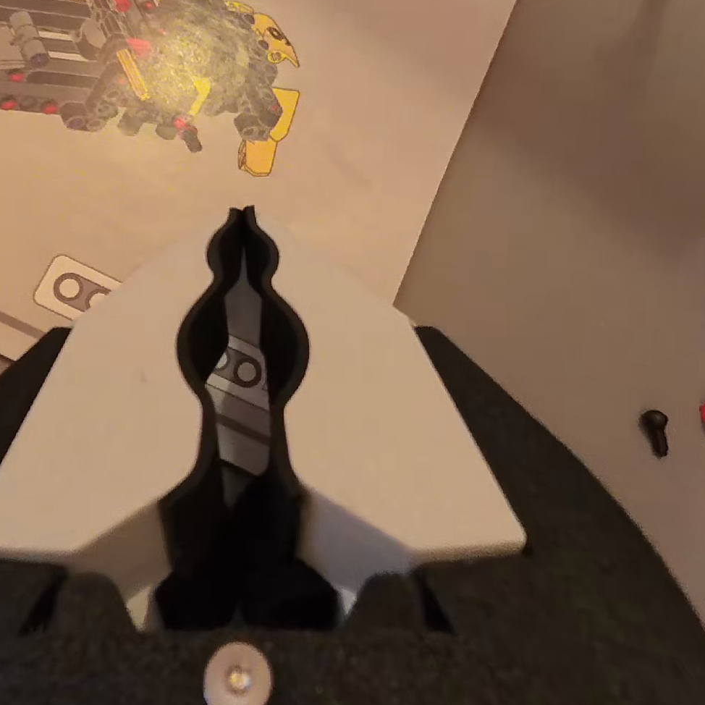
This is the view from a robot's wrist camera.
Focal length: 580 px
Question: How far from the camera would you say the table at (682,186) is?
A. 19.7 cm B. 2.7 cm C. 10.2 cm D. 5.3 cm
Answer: A

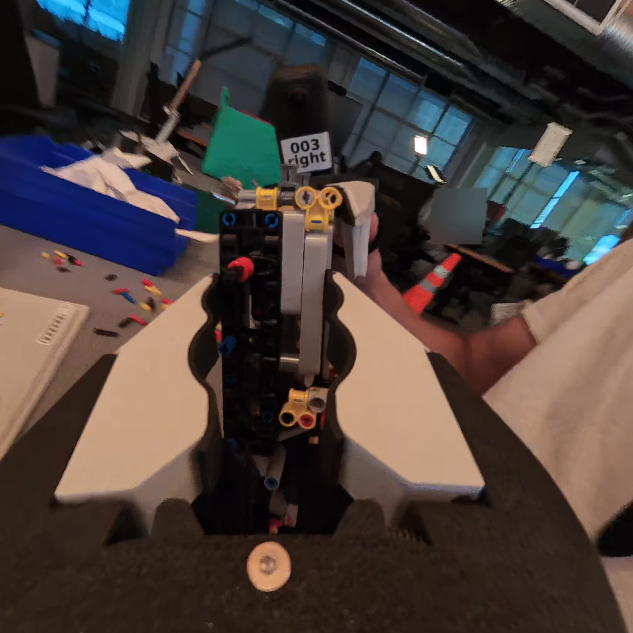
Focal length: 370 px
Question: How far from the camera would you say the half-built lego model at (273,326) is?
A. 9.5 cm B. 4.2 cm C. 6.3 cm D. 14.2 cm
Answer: D

